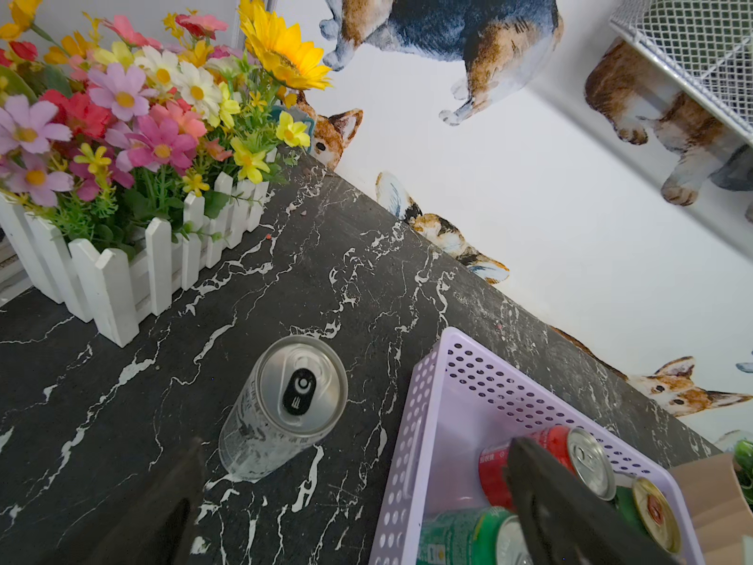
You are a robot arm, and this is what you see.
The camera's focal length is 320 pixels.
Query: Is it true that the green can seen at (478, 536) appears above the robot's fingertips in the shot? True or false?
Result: False.
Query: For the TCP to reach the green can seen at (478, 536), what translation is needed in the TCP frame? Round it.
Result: 8 centimetres right, 16 centimetres down, 6 centimetres forward.
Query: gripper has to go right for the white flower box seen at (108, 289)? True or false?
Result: False.
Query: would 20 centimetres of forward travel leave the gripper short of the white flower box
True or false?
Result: False.
